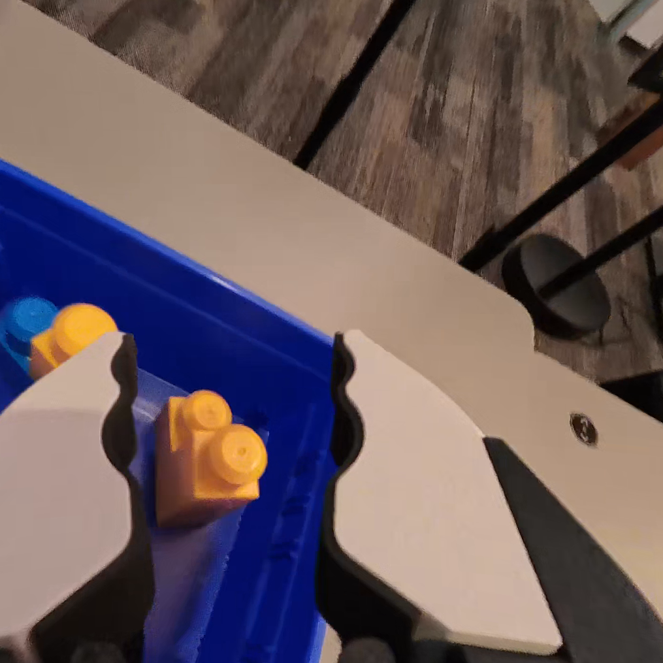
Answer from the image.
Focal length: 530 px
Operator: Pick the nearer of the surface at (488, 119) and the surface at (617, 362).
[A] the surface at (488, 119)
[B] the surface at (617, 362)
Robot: [B] the surface at (617, 362)
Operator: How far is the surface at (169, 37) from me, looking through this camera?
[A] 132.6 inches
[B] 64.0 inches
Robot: [B] 64.0 inches
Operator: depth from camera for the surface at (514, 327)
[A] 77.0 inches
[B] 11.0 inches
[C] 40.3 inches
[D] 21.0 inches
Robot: [D] 21.0 inches
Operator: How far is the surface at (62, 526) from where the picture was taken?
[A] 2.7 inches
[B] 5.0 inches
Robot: [A] 2.7 inches
